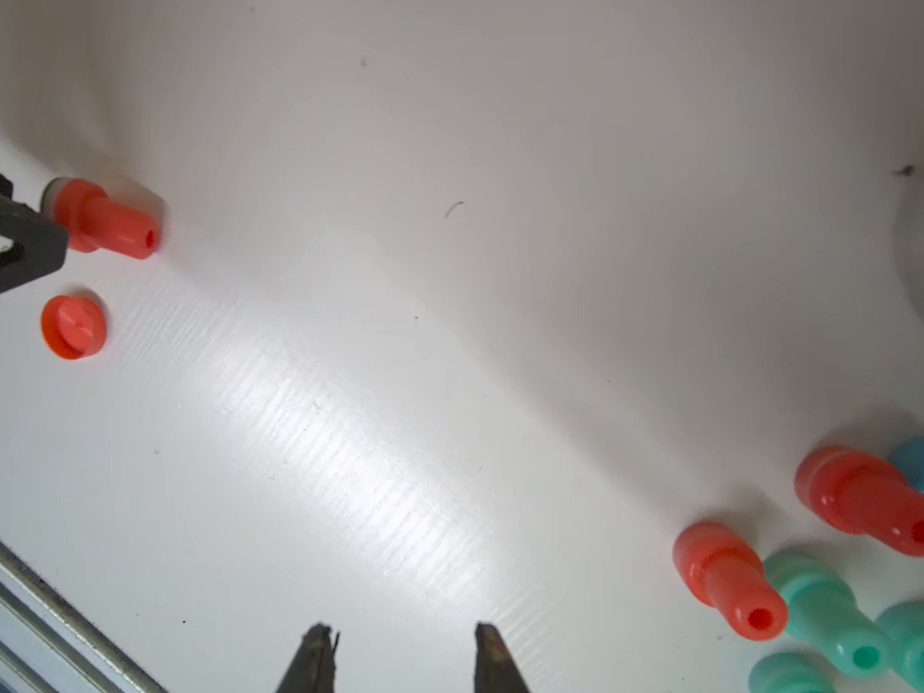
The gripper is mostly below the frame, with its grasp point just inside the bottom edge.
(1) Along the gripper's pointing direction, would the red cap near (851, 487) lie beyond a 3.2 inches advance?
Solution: no
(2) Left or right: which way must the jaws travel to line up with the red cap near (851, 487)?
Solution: The side of the gripper that the red cap near (851, 487) is on is the right.
